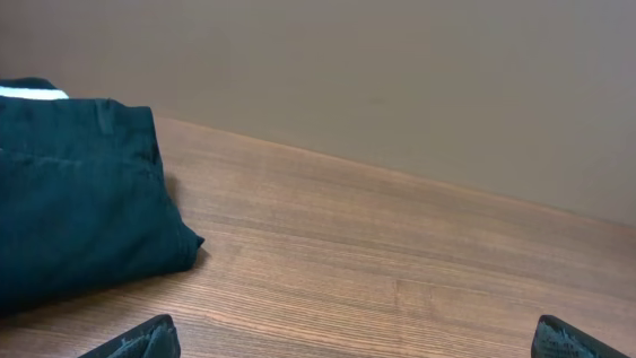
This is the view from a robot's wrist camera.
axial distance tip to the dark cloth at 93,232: 15.4 centimetres
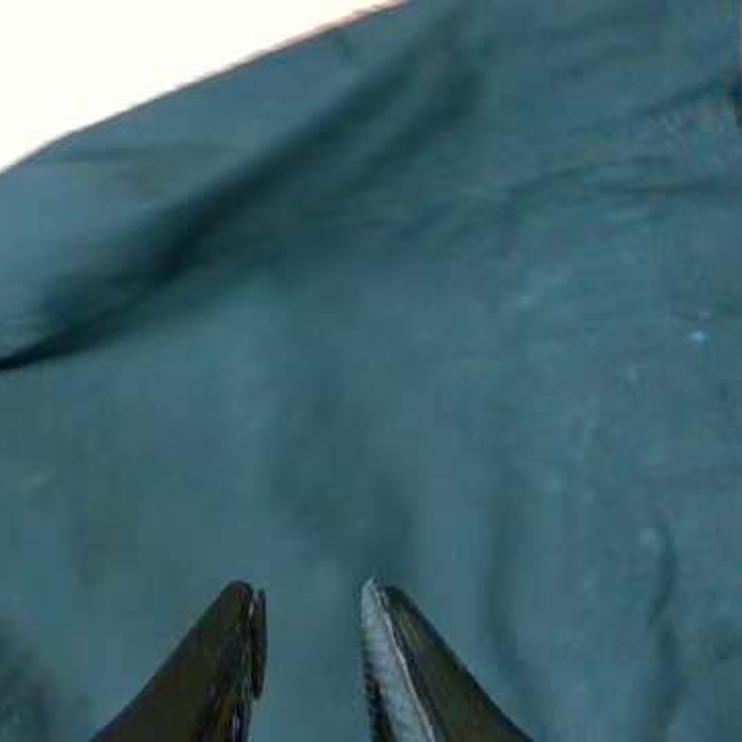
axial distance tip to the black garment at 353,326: 15.6 centimetres
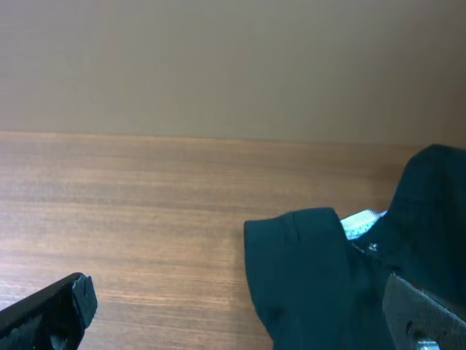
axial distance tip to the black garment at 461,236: 18.7 centimetres
